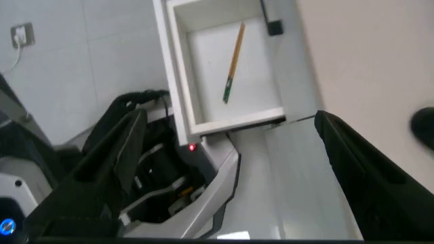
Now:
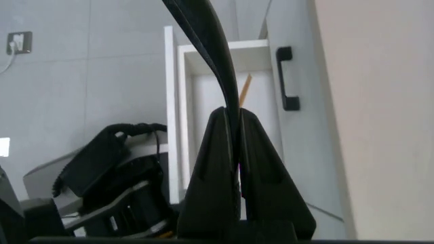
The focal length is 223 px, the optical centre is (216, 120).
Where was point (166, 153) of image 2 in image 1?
[173, 113]
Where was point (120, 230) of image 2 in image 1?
[144, 188]
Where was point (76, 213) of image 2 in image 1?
hidden
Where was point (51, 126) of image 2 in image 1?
[67, 110]
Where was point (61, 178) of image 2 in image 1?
[85, 150]
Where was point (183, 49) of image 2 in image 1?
[172, 4]
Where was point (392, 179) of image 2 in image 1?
[356, 62]
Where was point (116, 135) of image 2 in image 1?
[126, 105]
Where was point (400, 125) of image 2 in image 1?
[362, 14]
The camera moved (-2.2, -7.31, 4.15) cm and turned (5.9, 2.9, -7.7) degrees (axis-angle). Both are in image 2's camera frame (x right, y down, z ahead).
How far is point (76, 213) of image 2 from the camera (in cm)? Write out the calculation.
Match in image 1: hidden, so can't triangulate
Depth ≈ 77.7 cm
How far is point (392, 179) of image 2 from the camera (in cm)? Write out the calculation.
Match in image 1: (356, 62)
Lens distortion: small
With the camera's turn undone = (356, 62) rotated by (-5.9, -2.9, 7.7) degrees = (343, 105)
Shift in y = 105 - 179 = -74 px
Pixels from centre = 105 - 120 = -15 px
Depth = (focal length * move down - pixels from centre * move ahead) / shift = (223 * (-7.31) - (-15) * 4.15) / (-74) = (-1630.13 - (-62.25)) / (-74) = -1567.88 / (-74) = 21.2 cm
